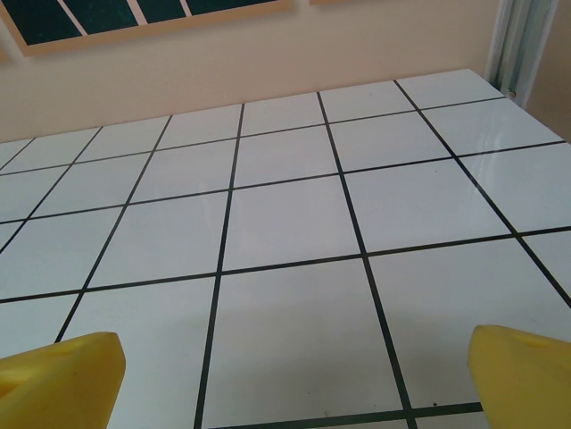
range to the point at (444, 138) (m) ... 0.334
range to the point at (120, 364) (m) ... 0.094
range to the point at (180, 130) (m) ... 0.433
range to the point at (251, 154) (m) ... 0.363
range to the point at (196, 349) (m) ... 0.201
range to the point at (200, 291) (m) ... 0.234
